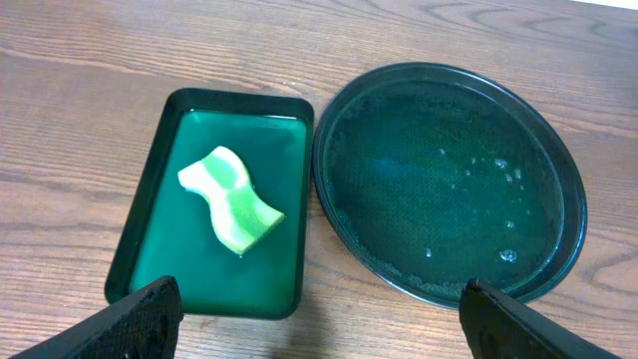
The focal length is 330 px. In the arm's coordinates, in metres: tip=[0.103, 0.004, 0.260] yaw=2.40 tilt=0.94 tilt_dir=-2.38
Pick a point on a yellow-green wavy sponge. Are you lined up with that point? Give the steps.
Yellow-green wavy sponge: pixel (231, 199)
Going straight down, the gripper lands at: (295, 333)
Offset right in the image ≈ -0.078 m
Offset up in the image ≈ 0.134 m
Image right, in the arm's axes = (cos(yaw), sin(yaw)) = (cos(2.40), sin(2.40)) = (-0.737, 0.675)
Image up, in the arm's axes = (-sin(yaw), cos(yaw)) = (-0.675, -0.737)
Move = offset right × image right + offset up × image up = -0.078 × (-0.737, 0.675) + 0.134 × (-0.675, -0.737) = (-0.033, -0.151) m
New position = tip + move = (0.103, 0.004) + (-0.033, -0.151) = (0.070, -0.147) m
Length of the move = √((-0.033)² + (-0.151)²) = 0.155 m
Lined up (within 0.02 m)? 0.155 ≥ 0.02, so no
